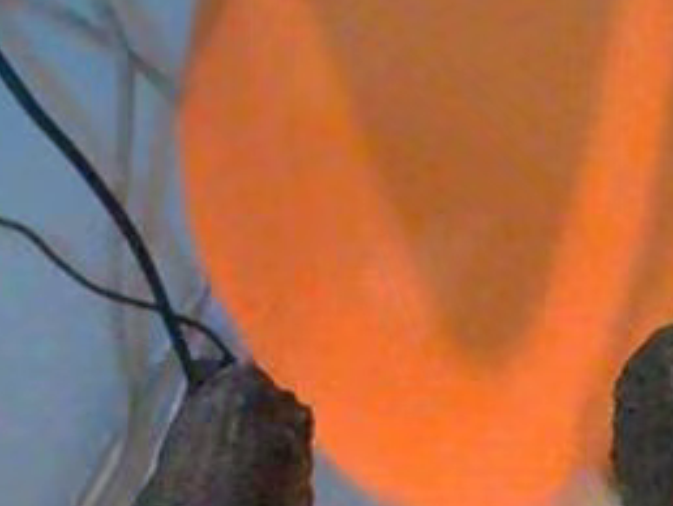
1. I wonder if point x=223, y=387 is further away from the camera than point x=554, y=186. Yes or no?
No.
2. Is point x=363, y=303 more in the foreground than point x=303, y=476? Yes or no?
No.
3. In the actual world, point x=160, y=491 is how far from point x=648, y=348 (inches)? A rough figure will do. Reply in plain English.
About 2 in apart.
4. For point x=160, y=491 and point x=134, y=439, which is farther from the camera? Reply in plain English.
Point x=134, y=439, it's more distant.
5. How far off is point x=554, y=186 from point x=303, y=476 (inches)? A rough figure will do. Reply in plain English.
Straight line: 4 in.
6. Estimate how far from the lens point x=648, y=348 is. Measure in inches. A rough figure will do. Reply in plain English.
Roughly 4 in.
